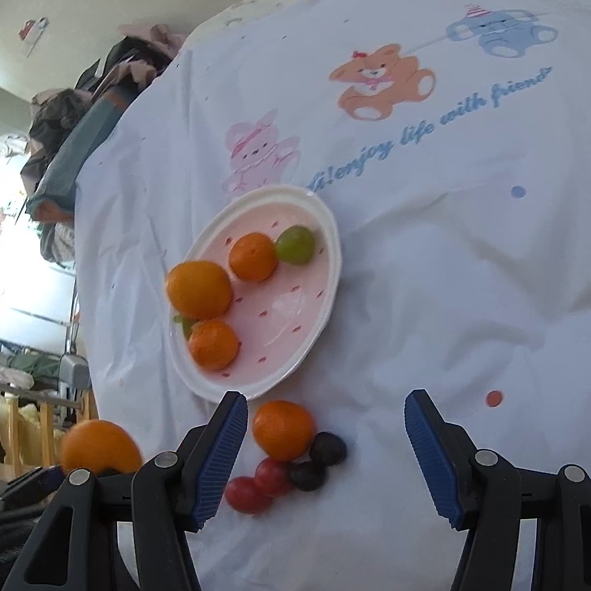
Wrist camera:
Input: Not the length, the width: how wide is the green grape at (296, 243)? Use a full sentence.
Output: In reality, the green grape at (296, 243) is 0.031m wide.
Input: The green grape at (296, 243) — depth? Use a full sentence.
Output: In camera coordinates, the green grape at (296, 243) has a depth of 0.246m.
Input: I'd like the distance from the camera to the plate at (279, 315). Use a full sentence.
Output: From the lens, the plate at (279, 315) is about 0.263m away.
